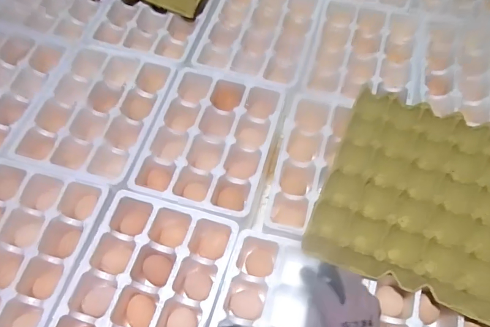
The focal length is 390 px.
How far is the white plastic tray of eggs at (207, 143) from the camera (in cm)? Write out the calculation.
Opposite edges: (227, 76), (188, 203)
Real span: about 20.6 cm
Span in the image = sqrt((227 - 188)^2 + (203 - 76)^2) = 133 px
Depth = focal length * real span / span in the image = 390 * 20.6 / 133 = 60.4 cm
